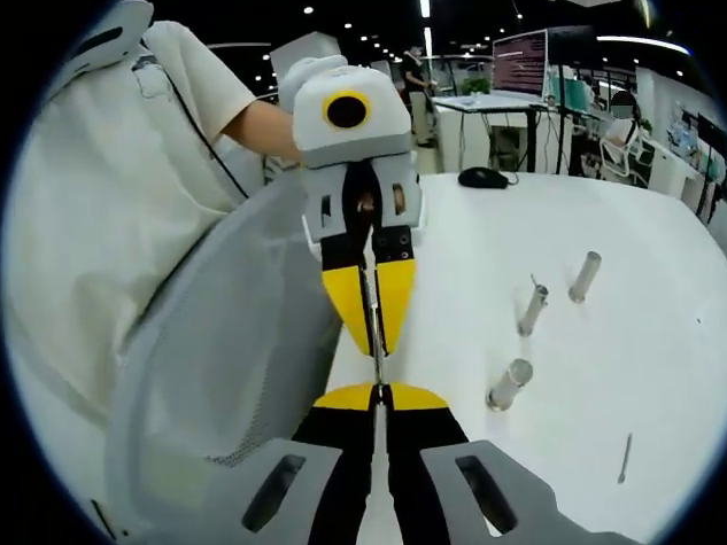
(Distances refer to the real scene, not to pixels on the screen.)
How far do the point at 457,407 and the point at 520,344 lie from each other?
9.1 cm

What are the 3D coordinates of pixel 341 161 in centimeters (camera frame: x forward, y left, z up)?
(15.5, 1.5, 7.6)

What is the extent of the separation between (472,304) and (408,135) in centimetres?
19.3

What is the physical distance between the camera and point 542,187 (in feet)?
1.327

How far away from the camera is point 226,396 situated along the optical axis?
20.5cm

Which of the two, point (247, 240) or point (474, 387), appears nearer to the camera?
point (474, 387)

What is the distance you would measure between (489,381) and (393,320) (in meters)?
0.142

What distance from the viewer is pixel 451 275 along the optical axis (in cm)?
29.0

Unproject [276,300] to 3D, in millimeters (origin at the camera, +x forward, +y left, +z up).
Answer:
(278, 105, -33)

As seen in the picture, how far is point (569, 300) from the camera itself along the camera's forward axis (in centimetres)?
21.2

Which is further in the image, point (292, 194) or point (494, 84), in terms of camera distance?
point (494, 84)

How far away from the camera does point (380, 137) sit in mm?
136

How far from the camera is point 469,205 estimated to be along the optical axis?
0.401 m

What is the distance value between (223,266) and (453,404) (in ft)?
0.845

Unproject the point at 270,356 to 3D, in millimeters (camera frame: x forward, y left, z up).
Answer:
(256, 109, -96)

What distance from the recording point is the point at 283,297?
0.286m

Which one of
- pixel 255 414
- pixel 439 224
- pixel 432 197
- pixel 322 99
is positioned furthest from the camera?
pixel 432 197

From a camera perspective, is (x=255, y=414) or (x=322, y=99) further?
(x=255, y=414)

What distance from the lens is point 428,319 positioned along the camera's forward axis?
0.253 m

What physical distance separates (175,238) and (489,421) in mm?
338

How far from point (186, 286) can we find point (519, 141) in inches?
100.80

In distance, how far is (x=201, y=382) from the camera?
187 millimetres

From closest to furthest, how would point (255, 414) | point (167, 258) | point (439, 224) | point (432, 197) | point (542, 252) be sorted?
1. point (167, 258)
2. point (255, 414)
3. point (542, 252)
4. point (439, 224)
5. point (432, 197)
